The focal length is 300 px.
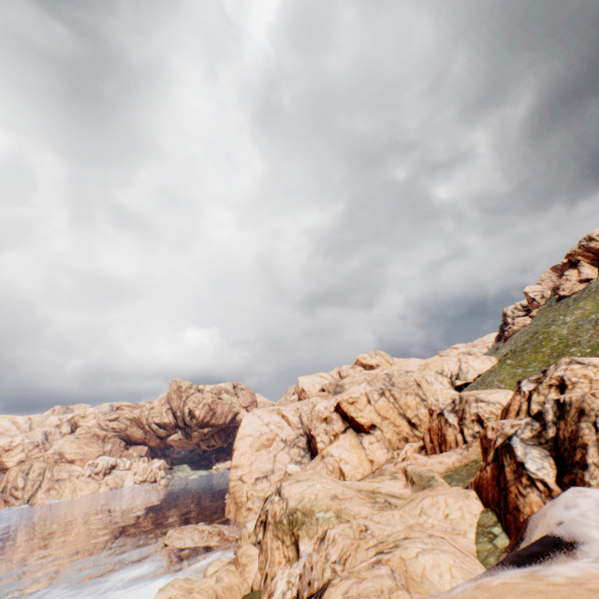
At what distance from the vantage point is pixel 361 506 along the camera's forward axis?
81.3 feet

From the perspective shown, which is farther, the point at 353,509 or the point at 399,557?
the point at 353,509

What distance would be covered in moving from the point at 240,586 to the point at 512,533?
71.2ft

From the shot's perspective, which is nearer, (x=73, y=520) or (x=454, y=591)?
(x=454, y=591)

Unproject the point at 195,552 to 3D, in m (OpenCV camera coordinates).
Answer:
(-14.41, 34.95, 41.34)

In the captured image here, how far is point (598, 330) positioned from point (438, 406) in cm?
3848

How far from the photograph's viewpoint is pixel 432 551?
13289 mm

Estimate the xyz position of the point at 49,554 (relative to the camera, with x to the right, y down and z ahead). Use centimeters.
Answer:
(-4177, 4255, 4997)

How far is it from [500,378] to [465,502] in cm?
5412

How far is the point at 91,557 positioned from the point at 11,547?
27.9 metres

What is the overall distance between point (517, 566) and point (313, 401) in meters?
73.7

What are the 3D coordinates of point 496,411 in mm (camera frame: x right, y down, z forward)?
(24791, 14074, 37688)

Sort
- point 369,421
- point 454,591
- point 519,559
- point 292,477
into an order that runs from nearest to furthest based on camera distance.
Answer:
point 454,591
point 519,559
point 292,477
point 369,421

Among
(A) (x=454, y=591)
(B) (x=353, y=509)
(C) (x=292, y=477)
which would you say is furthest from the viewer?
(C) (x=292, y=477)

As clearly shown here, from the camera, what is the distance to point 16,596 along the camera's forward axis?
35.2m

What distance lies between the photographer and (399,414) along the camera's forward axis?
61031 mm

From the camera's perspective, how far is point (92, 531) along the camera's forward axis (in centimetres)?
6188

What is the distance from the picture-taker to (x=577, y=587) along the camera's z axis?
9.12ft

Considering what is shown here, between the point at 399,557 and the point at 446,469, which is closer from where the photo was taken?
the point at 399,557

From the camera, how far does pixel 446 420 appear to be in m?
42.4

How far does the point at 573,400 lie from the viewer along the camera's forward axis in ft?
49.6

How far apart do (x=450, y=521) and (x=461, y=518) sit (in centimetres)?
67

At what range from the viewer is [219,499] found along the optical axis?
250ft
